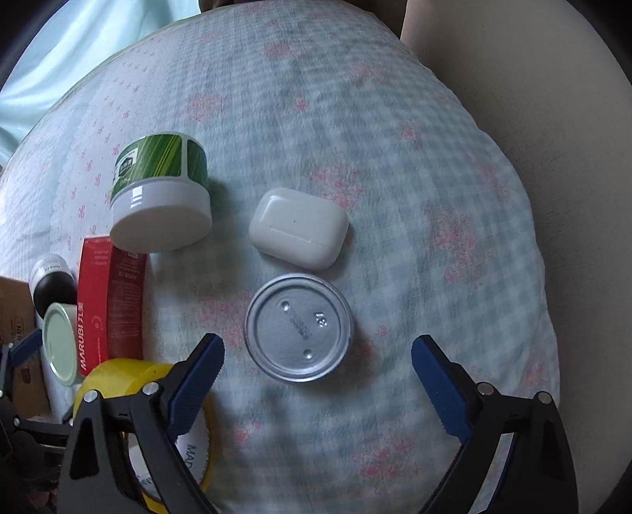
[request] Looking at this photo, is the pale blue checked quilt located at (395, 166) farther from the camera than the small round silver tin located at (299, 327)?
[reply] yes
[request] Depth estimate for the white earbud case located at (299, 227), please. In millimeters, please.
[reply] approximately 139 mm
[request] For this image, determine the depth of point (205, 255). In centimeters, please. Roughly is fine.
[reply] approximately 15 cm
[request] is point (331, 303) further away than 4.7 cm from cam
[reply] yes
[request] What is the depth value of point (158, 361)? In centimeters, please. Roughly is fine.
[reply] approximately 14 cm
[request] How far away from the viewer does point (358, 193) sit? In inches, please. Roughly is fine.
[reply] approximately 6 in
